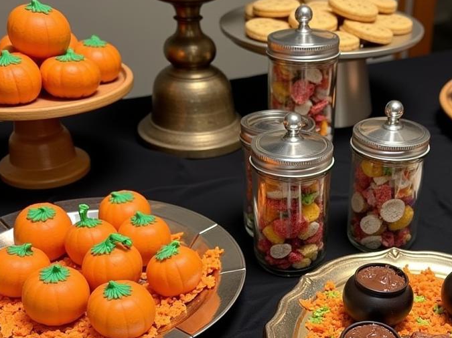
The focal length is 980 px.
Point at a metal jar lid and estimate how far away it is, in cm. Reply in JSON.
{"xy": [292, 151], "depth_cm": 89.0}
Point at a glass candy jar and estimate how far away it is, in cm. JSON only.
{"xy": [290, 197], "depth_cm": 91.9}
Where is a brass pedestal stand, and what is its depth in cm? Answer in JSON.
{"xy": [189, 69], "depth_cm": 117.0}
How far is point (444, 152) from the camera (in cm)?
124.1
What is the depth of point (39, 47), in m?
1.015
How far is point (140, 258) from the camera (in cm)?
89.5
